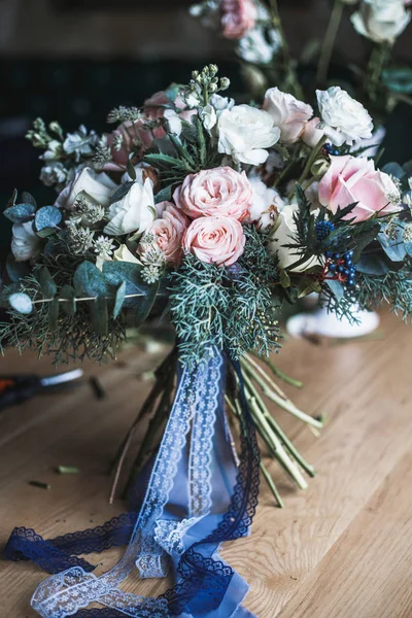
Estimate how far from the lens the bundle of stems is. It's roughly 95.0 centimetres from the lens.
Give me the depth of the flower stem located at x=282, y=400. About 99.6 centimetres from the camera.
Which one is more in the foreground, the white ceramic stand or the pink flower in background located at x=357, y=189? The pink flower in background is closer.
depth check: the spot at pixel x=66, y=204 vs the spot at pixel x=337, y=375, which is farther The spot at pixel x=337, y=375.
Let me know the depth of the spot at pixel x=69, y=511. 92.3 centimetres, roughly.
Give me the depth of the spot at pixel x=58, y=428. 104.2 centimetres.
What's the straight distance from the flower stem located at x=282, y=400 over to the pink flower in background located at x=357, y=189? About 24.9 centimetres.
